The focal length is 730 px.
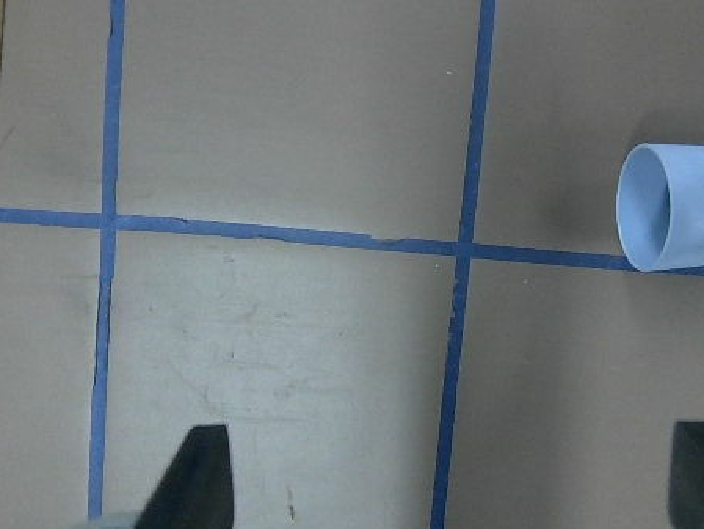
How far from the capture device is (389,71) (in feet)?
1.565

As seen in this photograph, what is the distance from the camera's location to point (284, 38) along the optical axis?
478 mm

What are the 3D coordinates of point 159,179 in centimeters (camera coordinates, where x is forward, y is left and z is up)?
(49.4, 12.7, 5.6)

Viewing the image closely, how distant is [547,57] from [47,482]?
17.66 inches

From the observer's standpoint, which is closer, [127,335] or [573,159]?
[573,159]

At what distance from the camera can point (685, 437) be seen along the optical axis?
0.438 ft

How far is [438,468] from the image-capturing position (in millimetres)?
511

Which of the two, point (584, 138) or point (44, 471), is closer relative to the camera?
point (584, 138)

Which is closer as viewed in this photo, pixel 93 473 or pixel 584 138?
pixel 584 138

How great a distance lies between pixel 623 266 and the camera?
0.486 m

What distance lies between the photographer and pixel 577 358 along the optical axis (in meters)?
0.496

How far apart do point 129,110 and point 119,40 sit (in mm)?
45

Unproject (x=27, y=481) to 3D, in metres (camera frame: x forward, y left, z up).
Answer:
(0.527, 0.226, -0.151)

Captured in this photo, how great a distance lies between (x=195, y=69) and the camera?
1.587 feet

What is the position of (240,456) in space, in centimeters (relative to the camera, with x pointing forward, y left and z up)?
(51.7, 7.7, -13.3)

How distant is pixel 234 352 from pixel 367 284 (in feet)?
0.336

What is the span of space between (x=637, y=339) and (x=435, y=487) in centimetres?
17.4

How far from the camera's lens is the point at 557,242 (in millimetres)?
486

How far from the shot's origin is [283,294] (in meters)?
0.500

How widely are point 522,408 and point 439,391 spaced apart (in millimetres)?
59

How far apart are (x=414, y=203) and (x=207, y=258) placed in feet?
0.471
